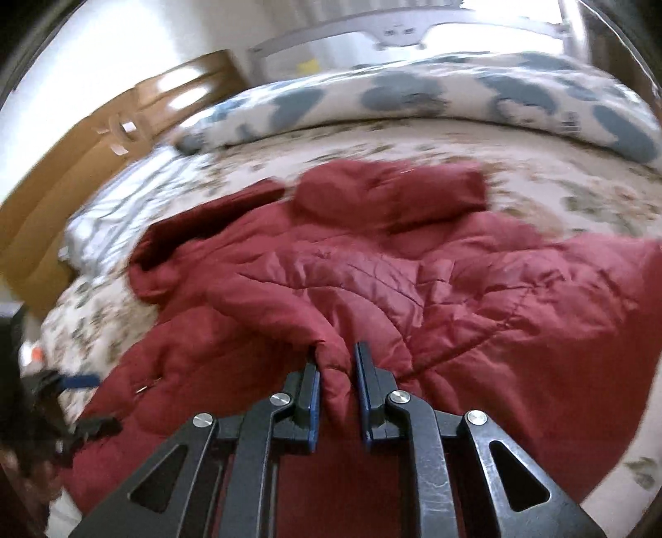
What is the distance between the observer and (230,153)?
803 millimetres

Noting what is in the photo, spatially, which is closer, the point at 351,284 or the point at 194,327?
the point at 351,284

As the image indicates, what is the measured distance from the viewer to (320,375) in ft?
0.318

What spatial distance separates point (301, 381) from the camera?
9.1 cm

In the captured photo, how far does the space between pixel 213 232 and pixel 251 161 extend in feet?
1.343

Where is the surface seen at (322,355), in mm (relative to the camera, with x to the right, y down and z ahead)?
(-6, 31, 107)

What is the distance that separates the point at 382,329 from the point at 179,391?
197 mm

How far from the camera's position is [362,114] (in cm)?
59.7

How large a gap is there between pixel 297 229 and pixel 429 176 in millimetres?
172

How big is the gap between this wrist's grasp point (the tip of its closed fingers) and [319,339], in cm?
2.0

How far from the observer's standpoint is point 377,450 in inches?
2.60

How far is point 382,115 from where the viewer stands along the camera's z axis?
1.913ft

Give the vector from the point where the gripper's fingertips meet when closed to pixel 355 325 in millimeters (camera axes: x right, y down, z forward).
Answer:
(10, -13, 9)

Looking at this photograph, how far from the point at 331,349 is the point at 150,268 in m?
0.344

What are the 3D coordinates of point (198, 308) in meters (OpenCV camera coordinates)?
(-0.154, 0.029, 0.254)

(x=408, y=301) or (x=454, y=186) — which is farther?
(x=454, y=186)

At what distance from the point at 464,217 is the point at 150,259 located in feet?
1.380

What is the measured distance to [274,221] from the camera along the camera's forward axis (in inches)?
12.81

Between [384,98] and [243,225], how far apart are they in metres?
0.525

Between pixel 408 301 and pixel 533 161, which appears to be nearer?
pixel 408 301

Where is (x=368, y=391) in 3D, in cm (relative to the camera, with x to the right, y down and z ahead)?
(1.1, 3.7, 8.1)

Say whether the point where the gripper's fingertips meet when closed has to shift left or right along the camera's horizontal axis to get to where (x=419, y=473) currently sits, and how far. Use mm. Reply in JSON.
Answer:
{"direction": "right", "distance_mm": 19}

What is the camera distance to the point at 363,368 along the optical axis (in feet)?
0.315

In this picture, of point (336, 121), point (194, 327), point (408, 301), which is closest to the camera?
point (408, 301)

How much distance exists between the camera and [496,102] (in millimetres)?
416

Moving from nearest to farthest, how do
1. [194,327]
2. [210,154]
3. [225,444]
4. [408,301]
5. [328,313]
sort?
[225,444]
[328,313]
[408,301]
[194,327]
[210,154]

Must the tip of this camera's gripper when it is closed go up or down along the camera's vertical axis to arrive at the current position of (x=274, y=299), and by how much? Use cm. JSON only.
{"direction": "up", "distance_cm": 2.7}
